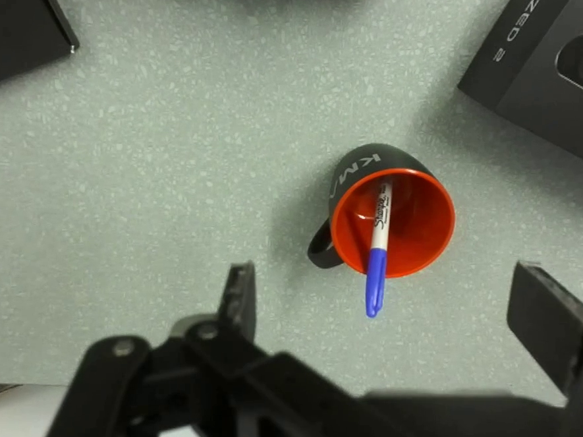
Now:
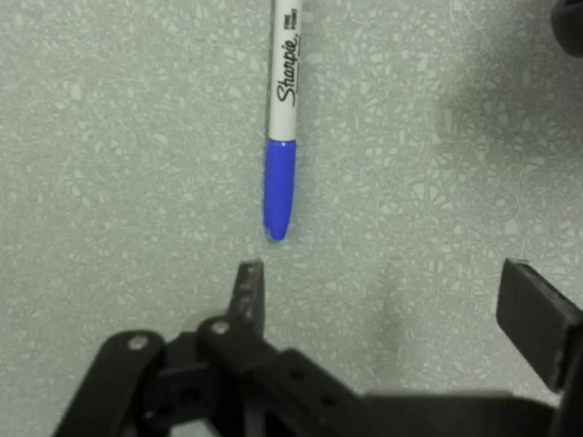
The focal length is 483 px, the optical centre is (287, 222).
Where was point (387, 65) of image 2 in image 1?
[243, 211]
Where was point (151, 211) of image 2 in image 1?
[109, 251]
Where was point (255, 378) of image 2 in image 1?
on the gripper
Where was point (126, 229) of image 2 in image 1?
[92, 257]
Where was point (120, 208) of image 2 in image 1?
[91, 246]
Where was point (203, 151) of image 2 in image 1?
[145, 229]
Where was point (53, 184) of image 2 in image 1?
[55, 228]
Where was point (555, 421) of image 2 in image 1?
on the gripper
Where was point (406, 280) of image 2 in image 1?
hidden
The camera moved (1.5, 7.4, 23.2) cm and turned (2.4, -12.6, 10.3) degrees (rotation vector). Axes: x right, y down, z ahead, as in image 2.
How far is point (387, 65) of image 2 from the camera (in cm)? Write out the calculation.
In image 1: (243, 211)
Lens distortion: small
Corrected for the turn = (243, 211) rotated by (-2.4, 12.6, -10.3) degrees = (350, 230)
Parallax in y = 230 − 65 = 165 px
Pixels from centre = 230 − 222 = 8 px
Depth = (focal length × move down − pixels from centre × move ahead) ÷ parallax = (483 × 7.4 − 8 × 23.2) ÷ 165 = (3574.2 − 185.6) ÷ 165 = 3388.6 ÷ 165 = 20.5 cm
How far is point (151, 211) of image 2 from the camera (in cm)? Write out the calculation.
In image 1: (109, 251)
Lens distortion: small
Corrected for the turn = (109, 251) rotated by (-2.4, 12.6, -10.3) degrees = (231, 290)
Parallax in x = 231 − 151 = 80 px
Pixels from centre = 231 − 287 = -56 px
Depth = (focal length × move right − pixels from centre × move ahead) ÷ parallax = (483 × 1.5 − (-56) × 23.2) ÷ 80 = (724.5 − (-1299.2)) ÷ 80 = 2023.7 ÷ 80 = 25.3 cm
